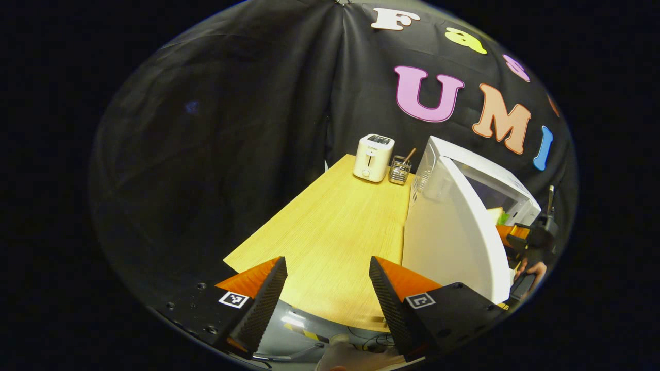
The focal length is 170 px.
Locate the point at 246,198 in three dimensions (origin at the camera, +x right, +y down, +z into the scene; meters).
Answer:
(-0.299, 0.039, 0.531)

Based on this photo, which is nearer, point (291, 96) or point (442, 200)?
point (442, 200)

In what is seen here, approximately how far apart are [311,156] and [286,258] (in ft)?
2.049

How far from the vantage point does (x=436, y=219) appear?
232 millimetres

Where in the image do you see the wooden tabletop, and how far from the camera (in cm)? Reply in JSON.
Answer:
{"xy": [335, 226], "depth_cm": 40.9}

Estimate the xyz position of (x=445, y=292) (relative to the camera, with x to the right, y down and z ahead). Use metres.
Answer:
(0.066, 0.068, 0.058)

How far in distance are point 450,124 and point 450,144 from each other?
0.795 feet

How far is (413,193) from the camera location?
1.654 feet

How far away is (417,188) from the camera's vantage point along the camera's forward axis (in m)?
0.468

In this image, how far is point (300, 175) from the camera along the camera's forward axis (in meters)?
0.814

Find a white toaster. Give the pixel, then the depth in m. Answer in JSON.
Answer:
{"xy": [374, 156], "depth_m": 0.563}

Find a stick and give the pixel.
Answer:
(411,155)

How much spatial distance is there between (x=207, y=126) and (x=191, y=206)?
0.250m

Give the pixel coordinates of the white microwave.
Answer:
(479, 170)

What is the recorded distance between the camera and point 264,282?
0.290 ft

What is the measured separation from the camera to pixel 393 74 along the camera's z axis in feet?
1.844

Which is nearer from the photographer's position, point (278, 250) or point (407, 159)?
point (278, 250)

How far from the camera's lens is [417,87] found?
538 millimetres

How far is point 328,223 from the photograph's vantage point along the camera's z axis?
414 mm

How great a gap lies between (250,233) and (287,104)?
589mm

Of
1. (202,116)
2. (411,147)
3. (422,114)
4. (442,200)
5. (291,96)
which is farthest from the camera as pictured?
(411,147)
